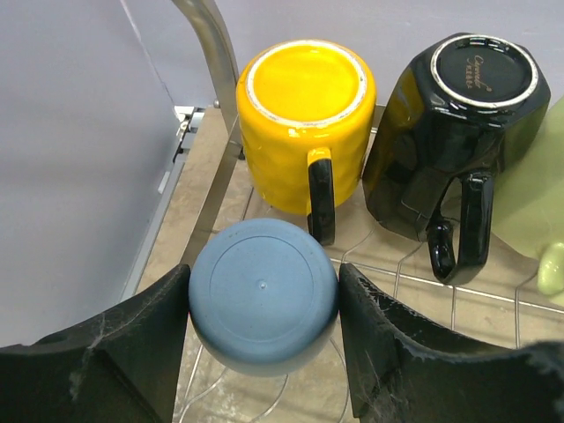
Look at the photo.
The span of the cup at pixel (x=306, y=92) from edge to edge is 3.1 inches.
The distance from the camera to the black handle at pixel (x=320, y=166) is 7.3 inches.
By my estimate, the cup at pixel (x=306, y=92) is 7.6 inches from the camera.
At its longest, the cup at pixel (x=306, y=92) measures roughly 4.4 inches.
